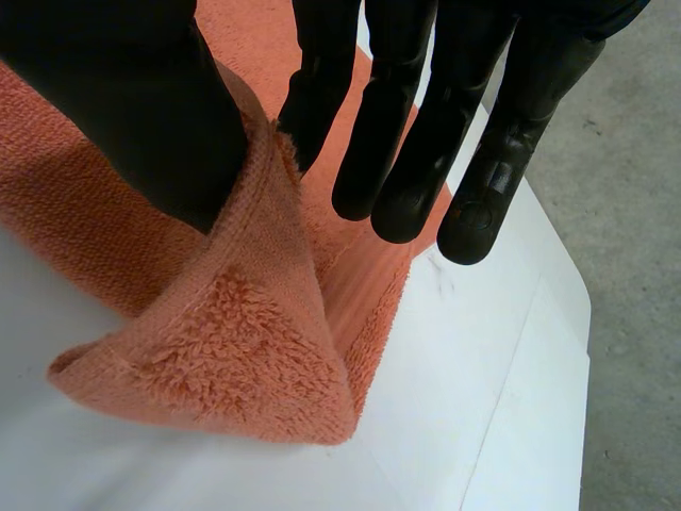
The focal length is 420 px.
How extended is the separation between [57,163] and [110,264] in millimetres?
43

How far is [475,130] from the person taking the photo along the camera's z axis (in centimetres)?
54.2

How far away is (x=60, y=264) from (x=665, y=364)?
796mm

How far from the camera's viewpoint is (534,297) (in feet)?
1.502

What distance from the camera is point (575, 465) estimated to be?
36.9 cm

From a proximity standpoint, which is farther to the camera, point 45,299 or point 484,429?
point 484,429

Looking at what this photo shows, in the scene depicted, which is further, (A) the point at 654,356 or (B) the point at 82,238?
(A) the point at 654,356

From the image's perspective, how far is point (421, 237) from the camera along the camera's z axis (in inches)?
13.04

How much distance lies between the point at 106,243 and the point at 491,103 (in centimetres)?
59.9

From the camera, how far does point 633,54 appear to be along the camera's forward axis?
517mm

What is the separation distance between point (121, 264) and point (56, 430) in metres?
0.057

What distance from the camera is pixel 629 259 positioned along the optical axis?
1.993 ft

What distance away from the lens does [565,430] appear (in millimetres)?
383

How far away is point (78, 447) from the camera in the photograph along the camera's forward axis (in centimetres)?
13.1

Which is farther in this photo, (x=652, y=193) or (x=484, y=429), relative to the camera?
(x=652, y=193)

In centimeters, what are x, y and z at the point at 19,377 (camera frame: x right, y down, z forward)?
(-9.7, 3.9, 12.7)

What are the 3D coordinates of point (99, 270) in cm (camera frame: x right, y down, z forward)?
(-8.5, 0.7, 15.0)

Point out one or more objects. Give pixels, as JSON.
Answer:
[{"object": "towel", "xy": [235, 350]}]
